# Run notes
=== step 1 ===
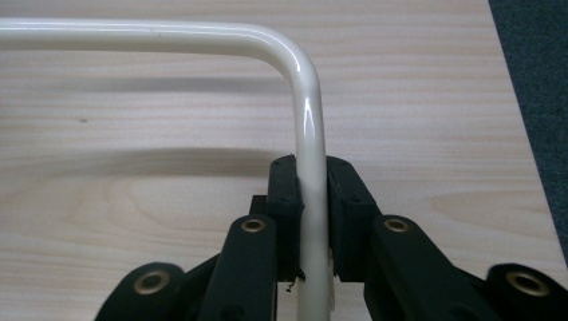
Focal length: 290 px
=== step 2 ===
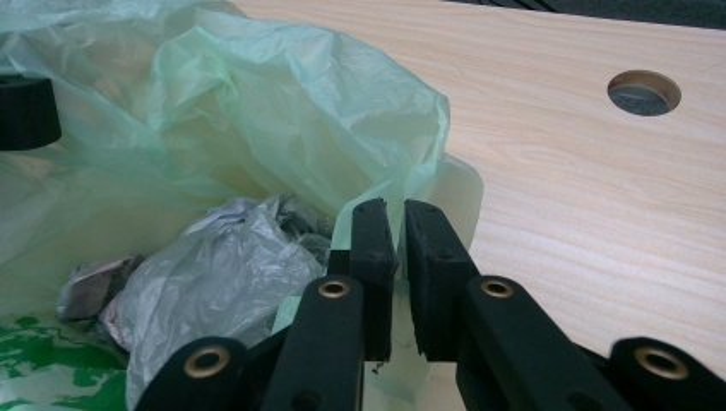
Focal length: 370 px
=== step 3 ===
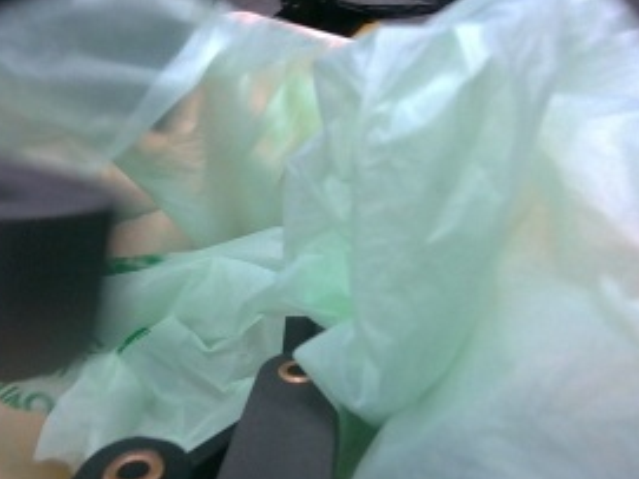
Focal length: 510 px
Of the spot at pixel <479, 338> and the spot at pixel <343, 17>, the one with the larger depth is the spot at pixel <343, 17>.
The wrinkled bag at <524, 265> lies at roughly 9 centimeters from the camera.
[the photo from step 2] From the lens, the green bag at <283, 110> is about 16 centimeters away.
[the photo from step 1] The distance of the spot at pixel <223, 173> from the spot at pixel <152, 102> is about 7 centimeters.
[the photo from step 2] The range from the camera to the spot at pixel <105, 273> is 16 centimeters.
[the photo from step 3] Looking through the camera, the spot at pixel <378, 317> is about 8 centimeters away.
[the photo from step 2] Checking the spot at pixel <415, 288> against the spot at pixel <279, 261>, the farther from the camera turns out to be the spot at pixel <279, 261>.
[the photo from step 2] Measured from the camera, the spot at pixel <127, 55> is 16 centimeters away.
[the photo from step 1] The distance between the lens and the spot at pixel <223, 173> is 16 centimeters.
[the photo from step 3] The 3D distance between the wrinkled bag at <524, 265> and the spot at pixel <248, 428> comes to 6 centimeters.
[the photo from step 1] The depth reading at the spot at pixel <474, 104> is 17 centimeters.
